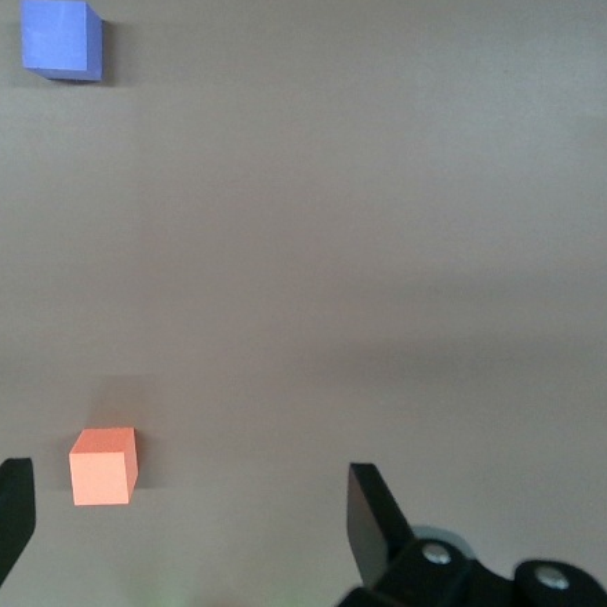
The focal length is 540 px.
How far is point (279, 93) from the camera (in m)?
0.554
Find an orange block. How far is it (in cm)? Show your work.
Pixel: (104, 462)
Edges: (101, 430), (105, 504)
Size in the image = √((105 - 101)² + (504 - 430)²) = 74 px
Actual size ≈ 8.1 cm
Depth = focal length · actual size / size in the image = 540 · 8.1 / 74 = 59.1 cm
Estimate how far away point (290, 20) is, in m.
0.539
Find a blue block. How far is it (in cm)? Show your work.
Pixel: (60, 28)
Edges: (22, 40), (101, 40)
Size in the image = 101 - 22 = 79 px
Actual size ≈ 7.3 cm
Depth = focal length · actual size / size in the image = 540 · 7.3 / 79 = 49.9 cm
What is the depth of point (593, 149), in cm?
56.8
